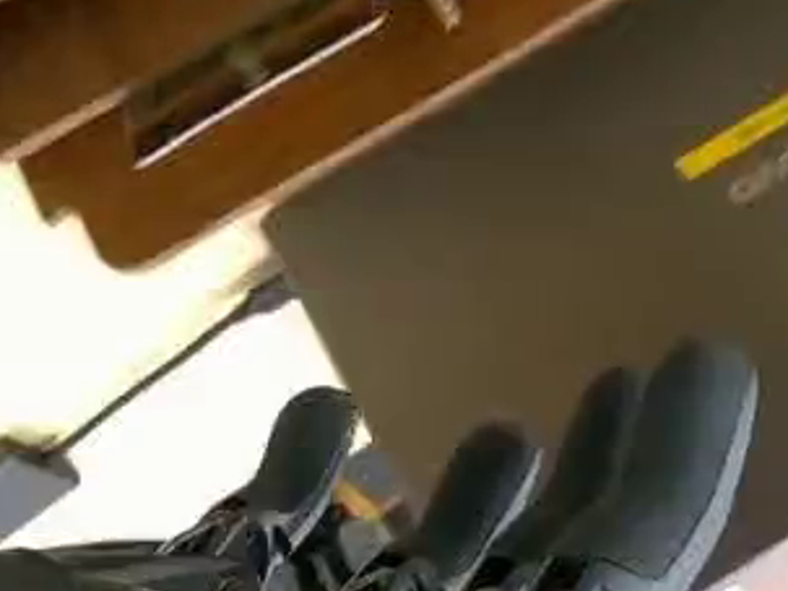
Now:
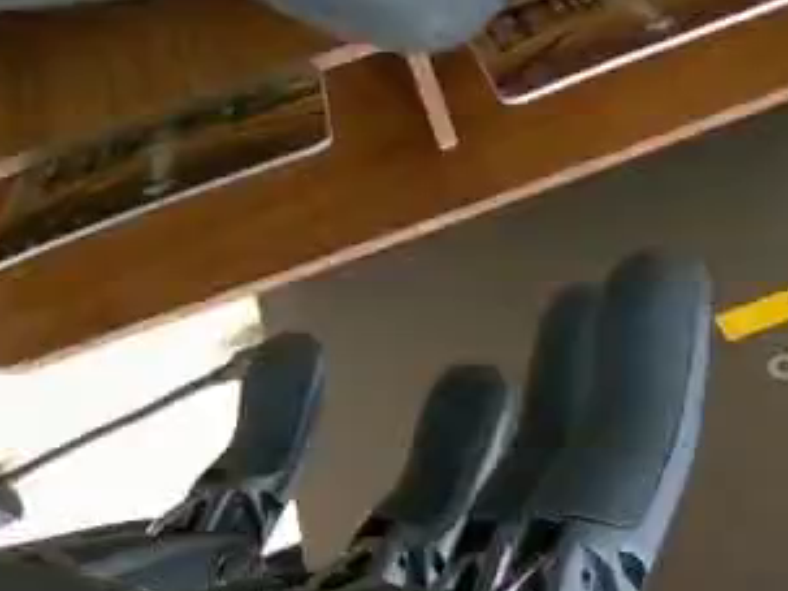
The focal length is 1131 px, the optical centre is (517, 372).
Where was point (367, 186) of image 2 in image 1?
[405, 59]
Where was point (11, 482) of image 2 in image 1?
[66, 451]
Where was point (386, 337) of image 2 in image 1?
[394, 235]
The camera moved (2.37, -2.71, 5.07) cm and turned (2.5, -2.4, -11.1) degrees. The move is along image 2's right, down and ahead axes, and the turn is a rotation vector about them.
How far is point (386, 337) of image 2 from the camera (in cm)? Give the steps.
Same point in image 1: (394, 235)
Lens distortion: small
Without the rotation = (394, 235) rotated by (-2.5, 2.4, 11.1) degrees = (466, 269)
Disparity in x = 466 - 386 = 80 px
Pixels from centre = 466 - 517 = -51 px
Depth = (focal length × move right - pixels from centre × move ahead) / disparity = (1131 × 2.37 - (-51) × 5.07) / 80 = (2680.47 - (-258.57)) / 80 = 2939.04 / 80 = 36.7 cm
